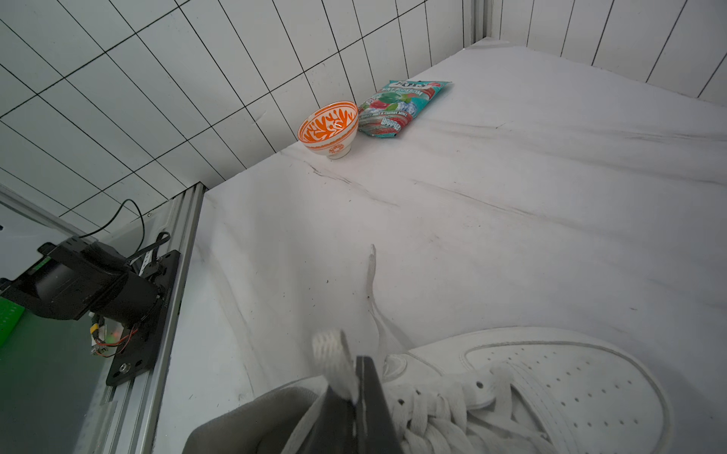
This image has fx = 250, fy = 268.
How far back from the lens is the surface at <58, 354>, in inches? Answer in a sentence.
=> The surface at <58, 354> lies at roughly 16.6 in from the camera.
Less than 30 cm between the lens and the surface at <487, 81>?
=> no
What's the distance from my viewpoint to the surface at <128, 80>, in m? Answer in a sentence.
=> From the lens, the surface at <128, 80> is about 0.455 m away.
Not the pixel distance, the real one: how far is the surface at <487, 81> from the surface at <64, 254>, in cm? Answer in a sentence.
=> The surface at <487, 81> and the surface at <64, 254> are 63.6 cm apart.
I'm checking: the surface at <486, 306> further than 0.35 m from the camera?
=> no
